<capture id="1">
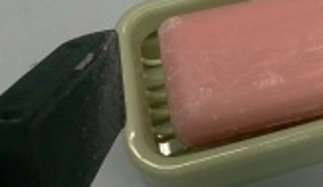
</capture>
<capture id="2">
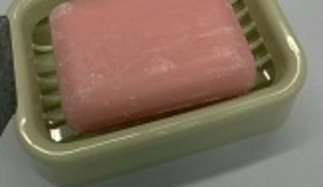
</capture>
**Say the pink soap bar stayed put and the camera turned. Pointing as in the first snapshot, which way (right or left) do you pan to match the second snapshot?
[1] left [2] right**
[2] right

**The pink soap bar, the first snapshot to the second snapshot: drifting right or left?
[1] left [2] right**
[1] left

